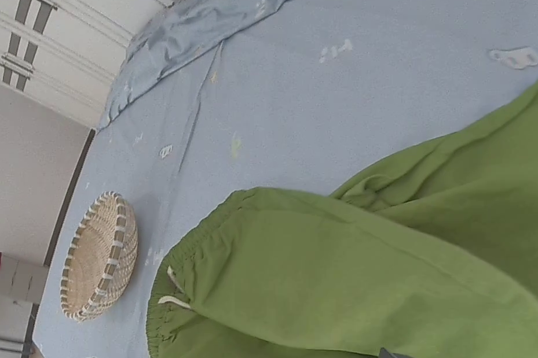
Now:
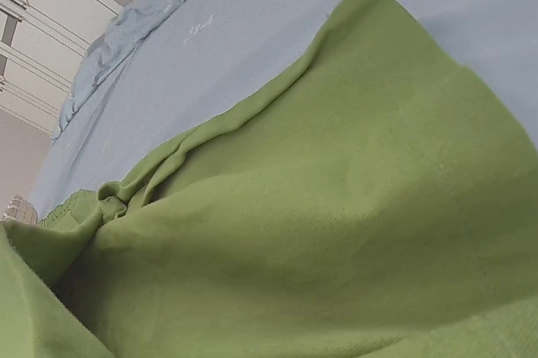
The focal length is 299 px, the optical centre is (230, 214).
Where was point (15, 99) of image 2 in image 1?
[43, 87]
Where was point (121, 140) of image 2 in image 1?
[267, 148]
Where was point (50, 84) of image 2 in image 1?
[82, 72]
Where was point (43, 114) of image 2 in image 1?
[72, 102]
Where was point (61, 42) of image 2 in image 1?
[98, 30]
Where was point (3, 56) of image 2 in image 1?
[33, 45]
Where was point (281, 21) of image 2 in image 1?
[447, 80]
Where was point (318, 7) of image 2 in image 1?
[480, 81]
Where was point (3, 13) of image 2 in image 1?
[36, 1]
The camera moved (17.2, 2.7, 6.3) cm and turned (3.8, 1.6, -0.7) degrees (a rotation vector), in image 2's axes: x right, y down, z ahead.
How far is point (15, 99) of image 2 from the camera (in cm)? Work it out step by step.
In image 1: (43, 87)
Lens distortion: too large to triangulate
Depth by eye ≈ 183.1 cm
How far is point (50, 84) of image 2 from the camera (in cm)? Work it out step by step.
In image 1: (82, 72)
Lens distortion: too large to triangulate
Depth by eye ≈ 164.2 cm
